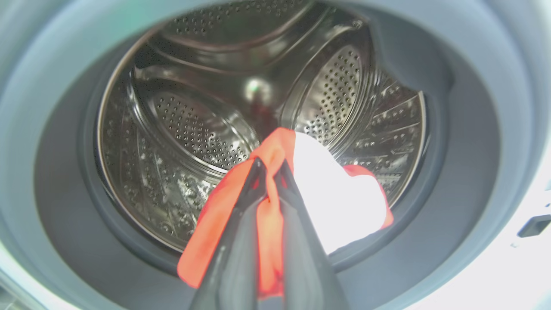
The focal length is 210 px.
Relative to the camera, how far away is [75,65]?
0.08 metres

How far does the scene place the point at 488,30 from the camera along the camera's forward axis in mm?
81

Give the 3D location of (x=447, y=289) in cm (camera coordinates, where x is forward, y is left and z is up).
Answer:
(19.6, -16.9, -13.7)

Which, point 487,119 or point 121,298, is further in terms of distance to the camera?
point 121,298

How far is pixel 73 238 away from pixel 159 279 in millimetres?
109

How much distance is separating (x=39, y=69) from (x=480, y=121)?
0.710 feet

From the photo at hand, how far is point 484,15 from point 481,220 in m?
0.14

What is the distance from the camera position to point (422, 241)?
8.16 inches

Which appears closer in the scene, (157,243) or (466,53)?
(466,53)

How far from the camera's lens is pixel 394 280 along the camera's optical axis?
0.22 meters

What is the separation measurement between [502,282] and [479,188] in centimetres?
14.3

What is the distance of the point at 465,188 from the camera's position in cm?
16.0

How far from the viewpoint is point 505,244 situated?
165 millimetres

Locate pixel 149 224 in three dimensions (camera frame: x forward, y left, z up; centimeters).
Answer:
(24.2, 14.3, -8.7)

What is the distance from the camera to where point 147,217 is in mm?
243

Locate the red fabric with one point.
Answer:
[268, 215]

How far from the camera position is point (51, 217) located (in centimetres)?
12.4

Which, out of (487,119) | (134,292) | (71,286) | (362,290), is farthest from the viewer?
(362,290)
